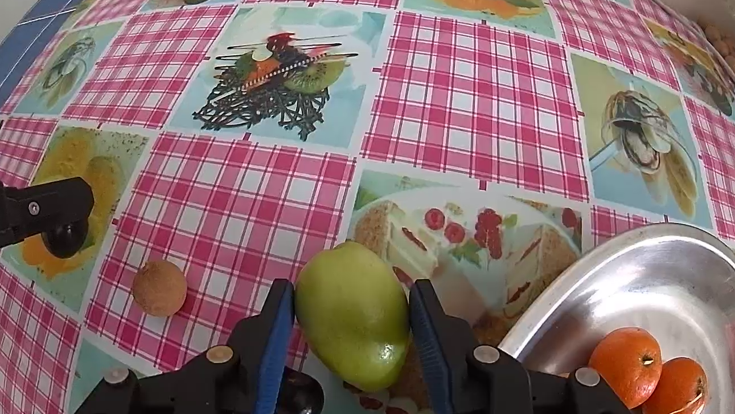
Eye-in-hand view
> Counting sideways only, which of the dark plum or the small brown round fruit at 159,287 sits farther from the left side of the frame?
the dark plum
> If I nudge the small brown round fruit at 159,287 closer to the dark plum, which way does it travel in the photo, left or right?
right
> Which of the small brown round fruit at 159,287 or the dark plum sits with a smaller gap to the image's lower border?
the dark plum
